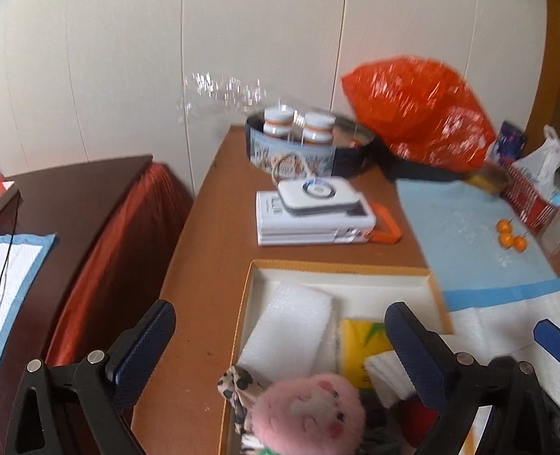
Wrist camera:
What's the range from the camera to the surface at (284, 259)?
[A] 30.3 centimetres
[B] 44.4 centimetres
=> A
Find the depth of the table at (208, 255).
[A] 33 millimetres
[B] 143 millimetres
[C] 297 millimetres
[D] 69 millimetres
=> C
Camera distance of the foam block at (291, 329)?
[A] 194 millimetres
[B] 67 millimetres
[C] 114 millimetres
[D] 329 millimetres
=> A
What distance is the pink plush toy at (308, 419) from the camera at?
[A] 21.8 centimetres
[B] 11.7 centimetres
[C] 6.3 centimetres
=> B
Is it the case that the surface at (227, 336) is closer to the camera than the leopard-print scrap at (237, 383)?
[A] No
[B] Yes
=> A
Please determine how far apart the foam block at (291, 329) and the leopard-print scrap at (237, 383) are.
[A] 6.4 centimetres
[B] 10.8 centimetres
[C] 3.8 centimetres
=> A
